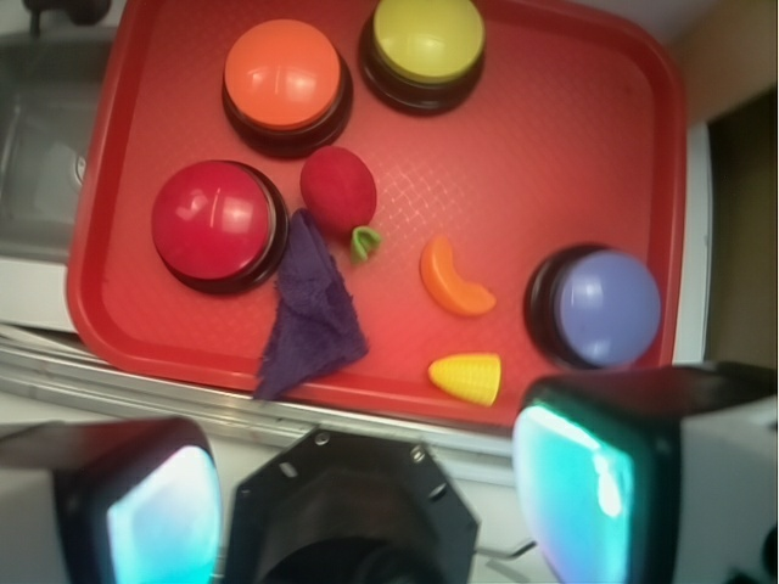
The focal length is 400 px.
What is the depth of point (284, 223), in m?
0.25
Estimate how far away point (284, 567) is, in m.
0.17
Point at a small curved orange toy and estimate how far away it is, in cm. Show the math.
Position in the image: (453, 278)
Edges: (424, 249), (478, 315)
Size in pixels = √((478 − 424)² + (315 − 249)²) = 85 px
Actual size ≈ 5.6 cm
Depth = focal length × actual size ÷ size in pixels = 400 × 5.6 ÷ 85 = 26.4 cm
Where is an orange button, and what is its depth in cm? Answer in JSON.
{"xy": [284, 77], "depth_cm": 23.6}
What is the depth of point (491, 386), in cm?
24.6
